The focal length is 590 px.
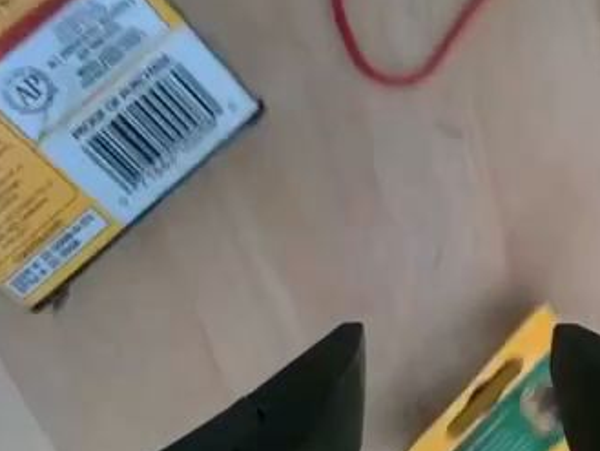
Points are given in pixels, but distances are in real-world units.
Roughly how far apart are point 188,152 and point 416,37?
0.225ft

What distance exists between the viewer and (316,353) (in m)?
0.09

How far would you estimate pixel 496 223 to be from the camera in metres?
0.18

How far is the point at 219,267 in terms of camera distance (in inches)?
6.52

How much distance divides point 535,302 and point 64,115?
14.9cm

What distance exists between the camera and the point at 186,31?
0.14m

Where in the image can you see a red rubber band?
(413, 6)

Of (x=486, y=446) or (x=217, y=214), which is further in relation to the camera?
(x=486, y=446)

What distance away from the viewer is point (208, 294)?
0.17m

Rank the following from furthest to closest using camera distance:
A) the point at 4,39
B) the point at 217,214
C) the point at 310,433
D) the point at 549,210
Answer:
the point at 549,210
the point at 217,214
the point at 4,39
the point at 310,433

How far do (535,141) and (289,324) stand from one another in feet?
0.31

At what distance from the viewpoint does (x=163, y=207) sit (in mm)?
158

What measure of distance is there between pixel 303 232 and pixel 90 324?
0.195 ft

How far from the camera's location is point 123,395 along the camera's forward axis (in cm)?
17.0

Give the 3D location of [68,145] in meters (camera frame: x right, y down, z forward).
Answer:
(-0.049, -0.017, 0.139)

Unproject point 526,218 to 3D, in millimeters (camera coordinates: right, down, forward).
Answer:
(73, -2, 182)

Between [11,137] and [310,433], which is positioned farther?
[11,137]

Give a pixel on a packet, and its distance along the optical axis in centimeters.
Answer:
(498, 444), 18.8 centimeters

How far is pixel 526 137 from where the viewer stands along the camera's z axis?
0.17 metres
